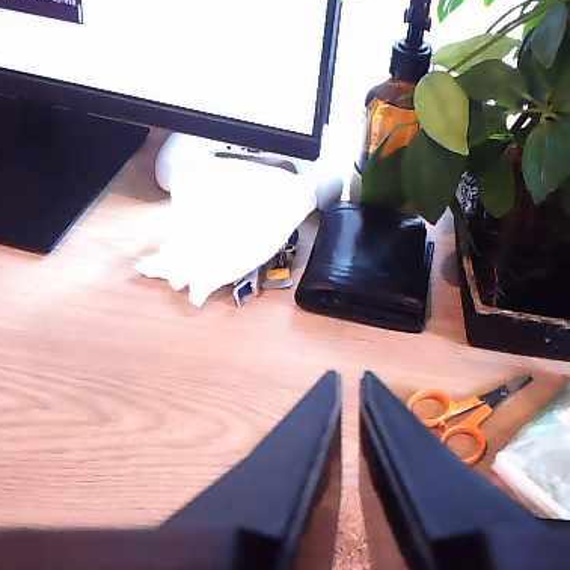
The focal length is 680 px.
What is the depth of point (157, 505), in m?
0.373
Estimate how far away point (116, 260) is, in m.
0.512
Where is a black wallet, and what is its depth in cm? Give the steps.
Position in the image: (367, 270)
Endpoints: (312, 252), (428, 278)
Size in pixels = √((428 − 312)² + (278 − 252)²) = 119 px
True size ≈ 8.8 cm
Distance from the camera = focal length × true size / size in pixels = 680 × 8.8 / 119 = 50.3 cm
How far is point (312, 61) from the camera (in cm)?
41.0
